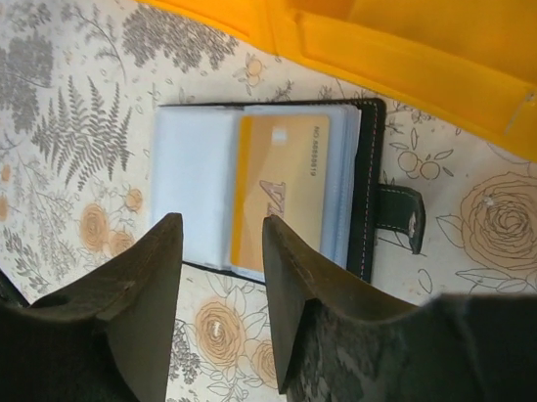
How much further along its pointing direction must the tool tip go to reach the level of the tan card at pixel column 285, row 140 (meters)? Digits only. 0.076
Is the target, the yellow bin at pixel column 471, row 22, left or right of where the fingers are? right
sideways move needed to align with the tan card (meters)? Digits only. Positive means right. 0.033
